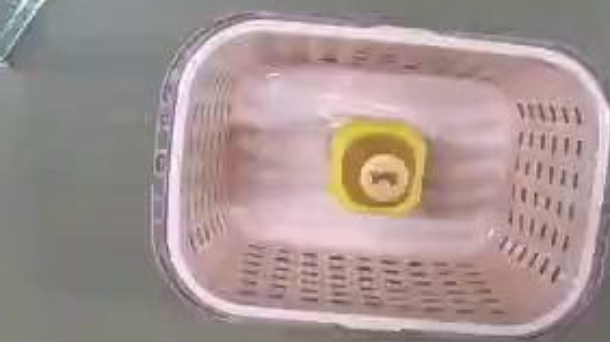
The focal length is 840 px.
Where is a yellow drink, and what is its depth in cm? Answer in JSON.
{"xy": [379, 167], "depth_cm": 49.3}
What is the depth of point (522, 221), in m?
0.675
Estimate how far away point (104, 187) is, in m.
0.707
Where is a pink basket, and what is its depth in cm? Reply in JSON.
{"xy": [554, 180], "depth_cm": 61.8}
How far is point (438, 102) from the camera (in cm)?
70.6
